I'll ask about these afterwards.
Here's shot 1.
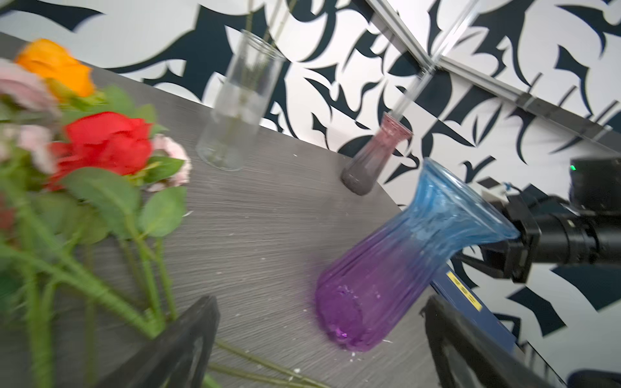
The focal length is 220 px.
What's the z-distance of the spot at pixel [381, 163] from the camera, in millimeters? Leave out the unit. 612
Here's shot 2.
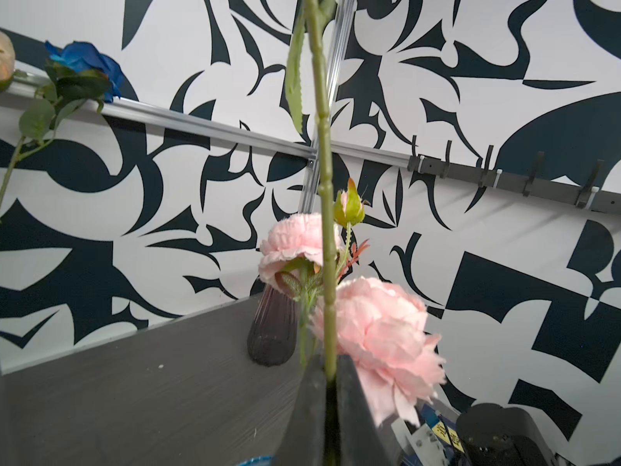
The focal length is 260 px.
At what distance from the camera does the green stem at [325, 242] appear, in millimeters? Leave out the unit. 82
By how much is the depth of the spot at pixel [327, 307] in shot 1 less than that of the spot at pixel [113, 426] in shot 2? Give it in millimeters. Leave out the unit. 129
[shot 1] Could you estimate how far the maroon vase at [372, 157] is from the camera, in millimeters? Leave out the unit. 607
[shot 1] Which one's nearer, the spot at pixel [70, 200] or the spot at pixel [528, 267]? spot at pixel [70, 200]
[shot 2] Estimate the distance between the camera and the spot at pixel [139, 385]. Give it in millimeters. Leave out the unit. 462
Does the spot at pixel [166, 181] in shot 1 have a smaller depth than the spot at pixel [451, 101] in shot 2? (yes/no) Yes.
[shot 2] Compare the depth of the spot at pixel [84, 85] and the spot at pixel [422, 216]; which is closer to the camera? spot at pixel [84, 85]
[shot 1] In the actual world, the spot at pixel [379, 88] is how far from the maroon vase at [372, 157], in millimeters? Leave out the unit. 329
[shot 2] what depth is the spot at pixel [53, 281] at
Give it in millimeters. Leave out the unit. 479
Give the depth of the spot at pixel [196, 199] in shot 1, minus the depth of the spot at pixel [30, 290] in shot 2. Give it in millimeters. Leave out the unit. -154
